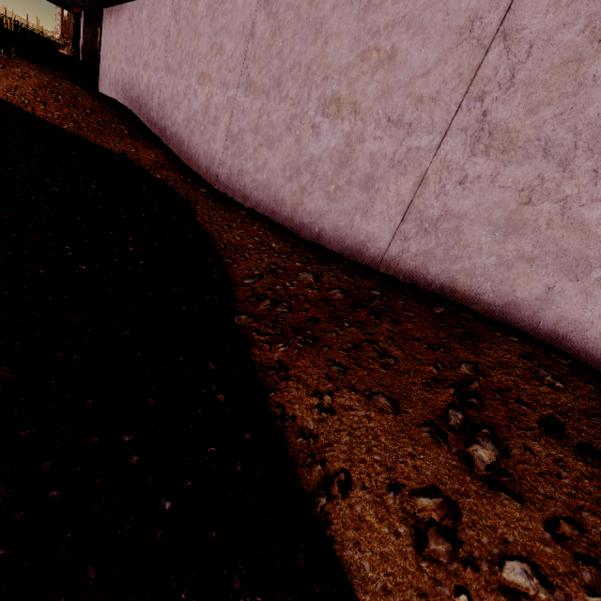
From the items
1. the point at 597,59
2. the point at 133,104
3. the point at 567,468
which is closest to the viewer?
the point at 567,468

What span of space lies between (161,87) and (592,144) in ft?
29.6

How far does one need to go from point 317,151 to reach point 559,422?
3609 mm

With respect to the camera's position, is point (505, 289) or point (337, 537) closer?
point (337, 537)

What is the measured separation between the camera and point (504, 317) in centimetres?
245

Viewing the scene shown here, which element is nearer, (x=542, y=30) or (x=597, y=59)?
(x=597, y=59)

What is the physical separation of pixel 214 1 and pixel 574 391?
26.0 feet

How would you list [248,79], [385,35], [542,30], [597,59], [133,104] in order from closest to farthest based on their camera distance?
[597,59] → [542,30] → [385,35] → [248,79] → [133,104]

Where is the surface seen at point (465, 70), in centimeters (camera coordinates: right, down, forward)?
(142, -198, 260)

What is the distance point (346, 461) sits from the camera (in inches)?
56.8

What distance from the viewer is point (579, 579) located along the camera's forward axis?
41.1 inches

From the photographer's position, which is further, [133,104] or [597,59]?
[133,104]

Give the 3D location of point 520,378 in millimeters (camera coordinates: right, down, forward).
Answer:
(1327, 472, 1811)

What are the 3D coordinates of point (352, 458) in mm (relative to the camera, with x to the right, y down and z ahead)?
(252, 764, 1451)

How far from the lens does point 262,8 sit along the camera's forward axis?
459 cm

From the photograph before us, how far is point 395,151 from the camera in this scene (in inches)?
122

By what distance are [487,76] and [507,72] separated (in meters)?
0.14

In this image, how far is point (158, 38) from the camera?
771 centimetres

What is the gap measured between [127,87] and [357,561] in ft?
43.0

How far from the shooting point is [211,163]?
19.3 ft

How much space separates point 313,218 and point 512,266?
233 centimetres

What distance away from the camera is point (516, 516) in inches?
47.4

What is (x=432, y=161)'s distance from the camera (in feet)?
9.27
